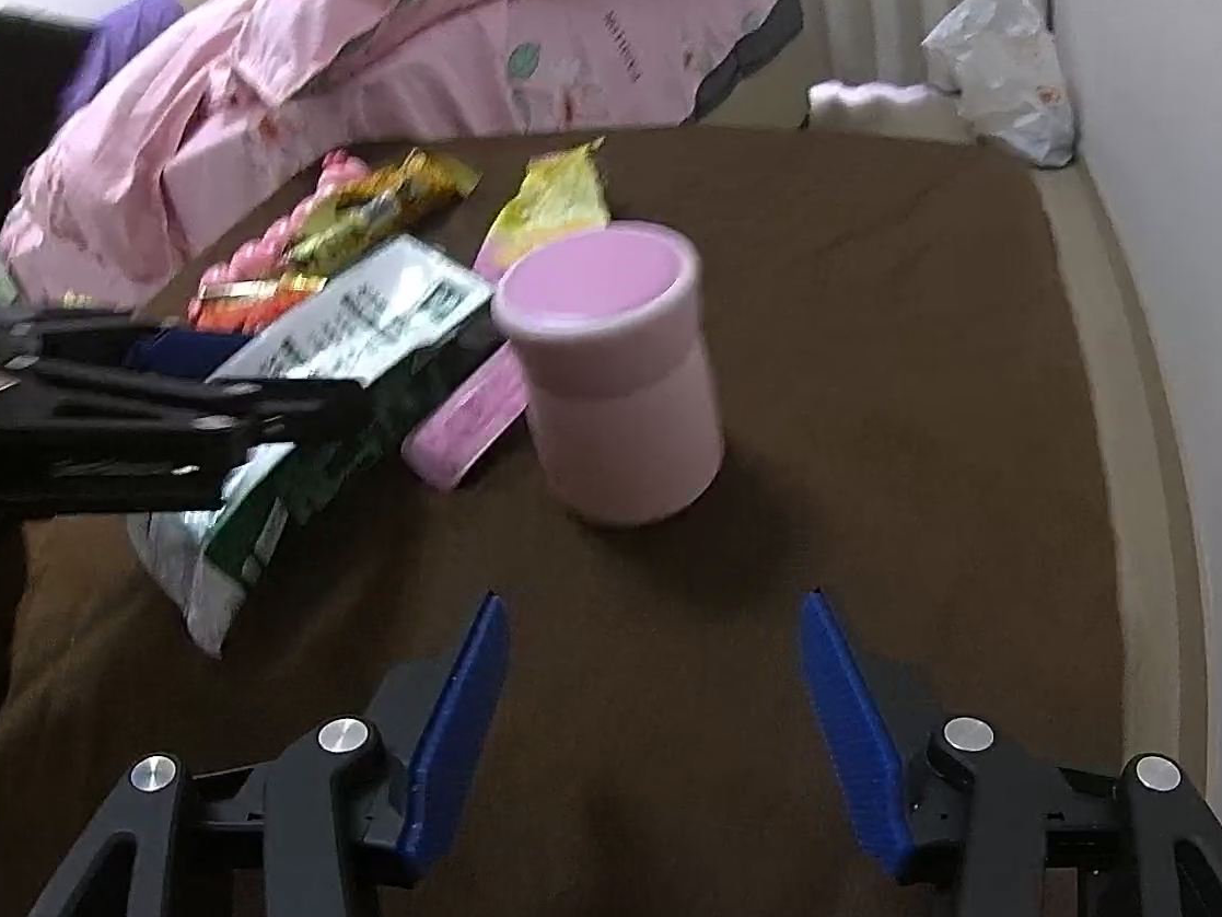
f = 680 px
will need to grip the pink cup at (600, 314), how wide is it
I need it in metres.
0.045 metres
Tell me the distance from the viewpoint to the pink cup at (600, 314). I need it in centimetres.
14.7 centimetres
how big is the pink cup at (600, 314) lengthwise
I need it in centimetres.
7.9 centimetres
